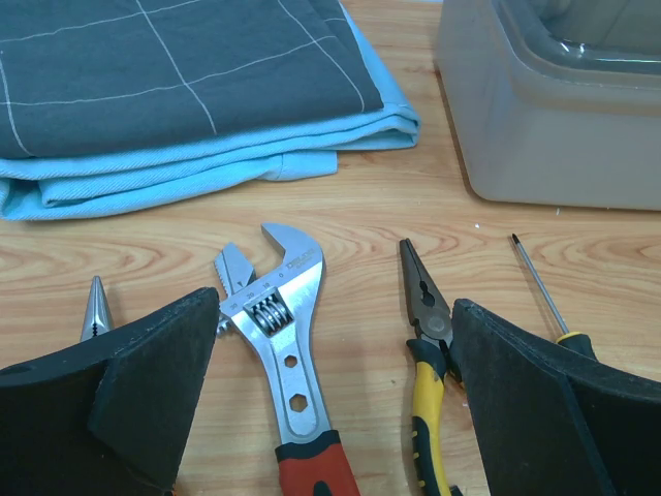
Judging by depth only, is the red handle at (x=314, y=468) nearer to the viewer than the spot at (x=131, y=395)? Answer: no
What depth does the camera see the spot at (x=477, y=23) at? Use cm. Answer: 25.2 cm
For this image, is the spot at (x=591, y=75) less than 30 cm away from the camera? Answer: yes
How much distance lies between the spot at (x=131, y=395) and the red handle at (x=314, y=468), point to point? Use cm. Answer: 11.0 cm
